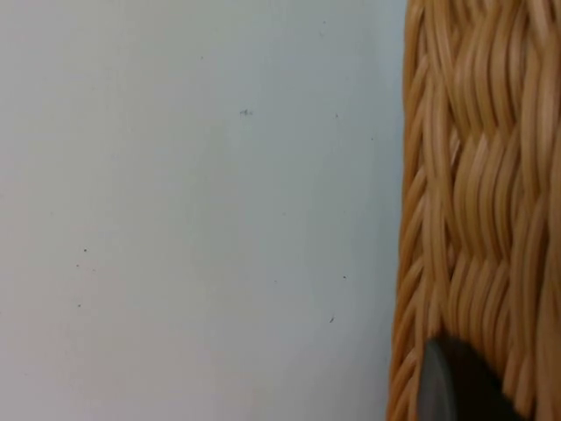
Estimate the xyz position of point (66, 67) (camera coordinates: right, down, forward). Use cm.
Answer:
(-8.5, -6.0, 21.2)

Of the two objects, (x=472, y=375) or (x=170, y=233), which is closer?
(x=472, y=375)

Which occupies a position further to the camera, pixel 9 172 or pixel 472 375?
pixel 9 172

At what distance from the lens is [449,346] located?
109mm

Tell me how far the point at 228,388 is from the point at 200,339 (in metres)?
0.028

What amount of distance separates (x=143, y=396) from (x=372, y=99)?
19.1cm

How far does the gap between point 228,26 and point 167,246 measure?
0.106 metres

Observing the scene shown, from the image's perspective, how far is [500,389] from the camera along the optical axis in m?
0.091

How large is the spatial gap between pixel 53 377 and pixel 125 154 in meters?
0.092

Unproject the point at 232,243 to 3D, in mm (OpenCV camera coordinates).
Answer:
(-24, 11, 251)

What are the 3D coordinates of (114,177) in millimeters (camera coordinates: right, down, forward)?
(-70, -17, 222)

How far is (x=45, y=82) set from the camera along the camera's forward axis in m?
0.208

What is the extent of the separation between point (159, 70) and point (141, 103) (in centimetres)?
1.7

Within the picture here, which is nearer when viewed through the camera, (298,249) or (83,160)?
(83,160)

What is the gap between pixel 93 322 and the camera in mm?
216

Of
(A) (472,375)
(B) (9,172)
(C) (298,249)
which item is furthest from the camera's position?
(C) (298,249)

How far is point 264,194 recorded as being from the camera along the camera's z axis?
10.27 inches

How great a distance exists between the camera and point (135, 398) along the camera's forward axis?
0.737ft

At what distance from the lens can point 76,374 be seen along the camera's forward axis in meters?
0.212

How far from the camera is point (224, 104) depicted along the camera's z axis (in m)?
0.250

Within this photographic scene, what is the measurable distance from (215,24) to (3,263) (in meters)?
0.137

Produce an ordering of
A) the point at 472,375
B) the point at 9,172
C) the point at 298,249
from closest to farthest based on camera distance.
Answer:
1. the point at 472,375
2. the point at 9,172
3. the point at 298,249

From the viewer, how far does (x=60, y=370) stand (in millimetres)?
208
